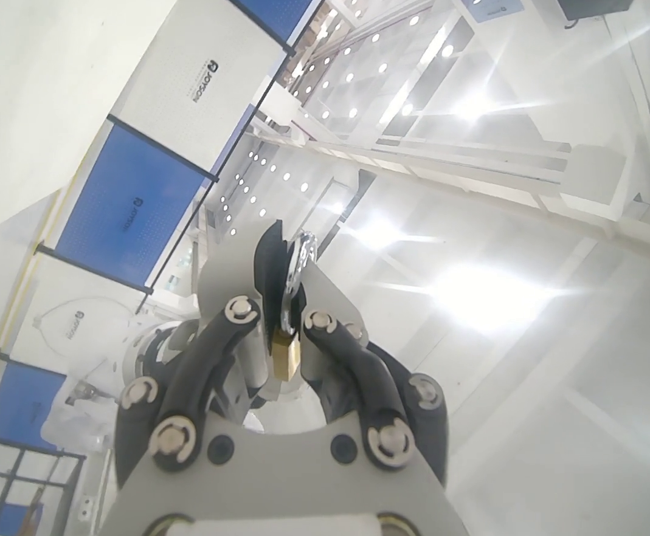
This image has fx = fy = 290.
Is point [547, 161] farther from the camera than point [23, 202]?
Yes.
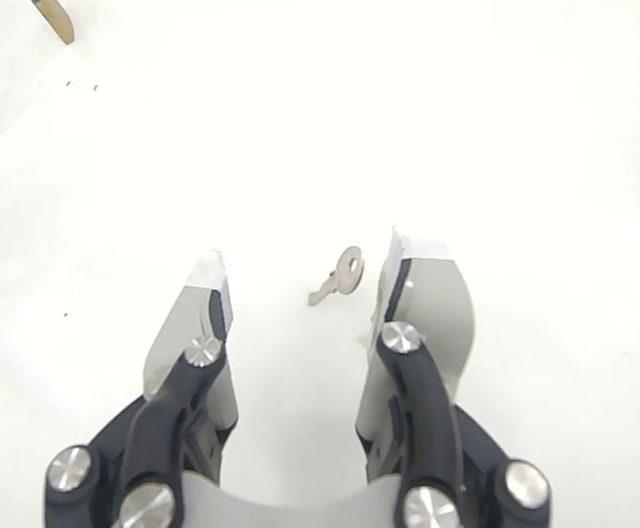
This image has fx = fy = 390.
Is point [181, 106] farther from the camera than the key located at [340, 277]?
Yes.
